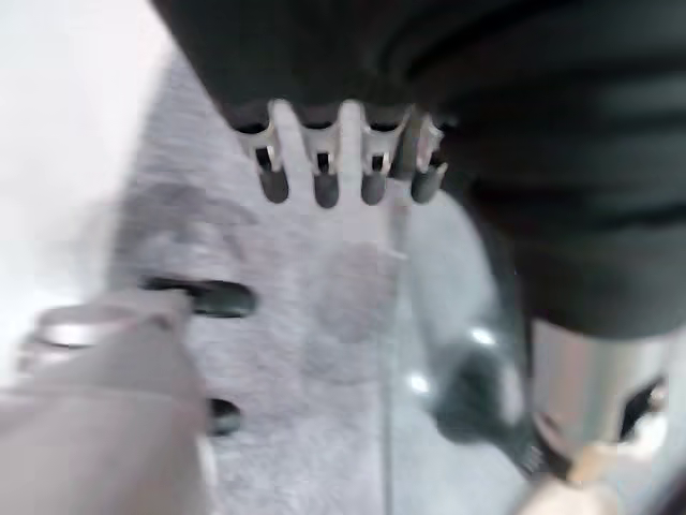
Estimate how far from the lens point 163,199 is. ~24 inches.
Estimate how far from the lens point 266,239 is. ~27 inches.
Estimate how far from the lens point 564,429 is. ~4 inches.
